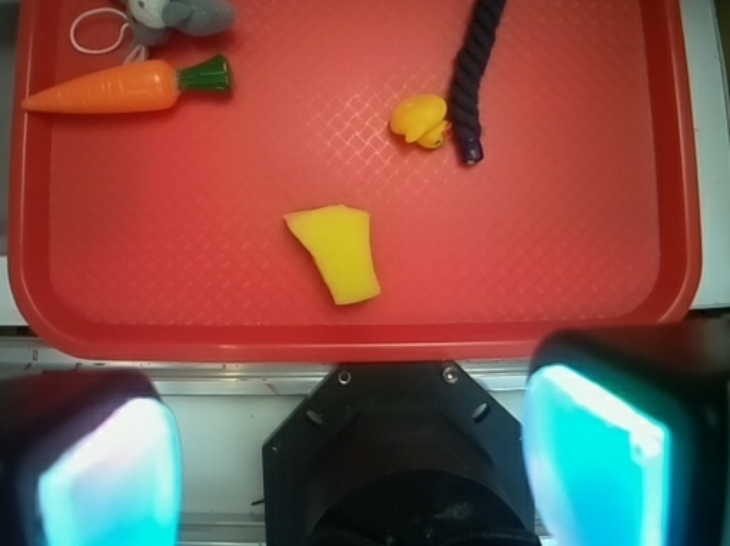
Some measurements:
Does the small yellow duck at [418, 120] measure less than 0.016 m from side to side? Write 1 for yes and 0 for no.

0

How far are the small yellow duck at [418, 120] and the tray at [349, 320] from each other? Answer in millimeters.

126

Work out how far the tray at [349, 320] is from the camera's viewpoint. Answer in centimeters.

28.1

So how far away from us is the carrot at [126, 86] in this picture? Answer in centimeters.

27.2

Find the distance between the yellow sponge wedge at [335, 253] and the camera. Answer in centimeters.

27.2

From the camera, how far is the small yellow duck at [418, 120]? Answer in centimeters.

27.9

